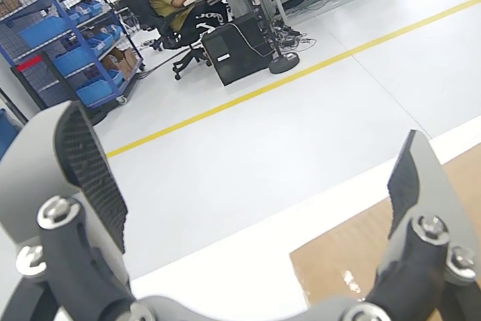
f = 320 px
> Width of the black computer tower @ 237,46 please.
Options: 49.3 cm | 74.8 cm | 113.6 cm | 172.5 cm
49.3 cm
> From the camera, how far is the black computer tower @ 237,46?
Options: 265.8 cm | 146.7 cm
265.8 cm
